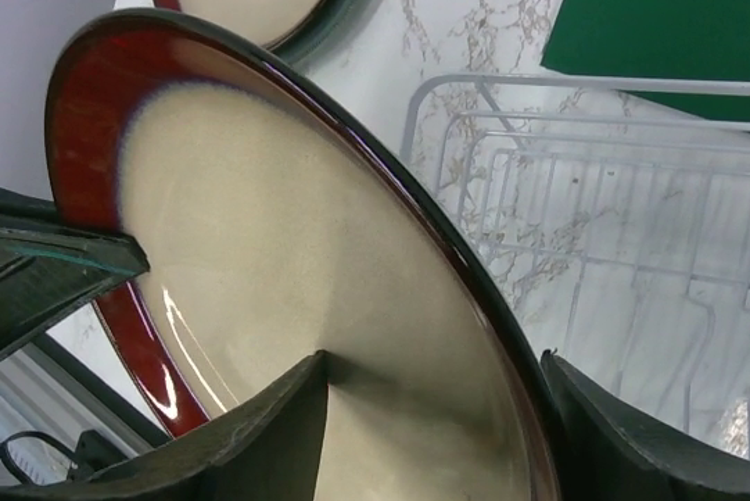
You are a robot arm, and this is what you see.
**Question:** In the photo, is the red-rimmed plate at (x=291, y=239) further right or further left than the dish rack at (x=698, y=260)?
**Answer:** left

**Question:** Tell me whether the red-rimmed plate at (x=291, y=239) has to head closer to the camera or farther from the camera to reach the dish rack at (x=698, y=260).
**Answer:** farther

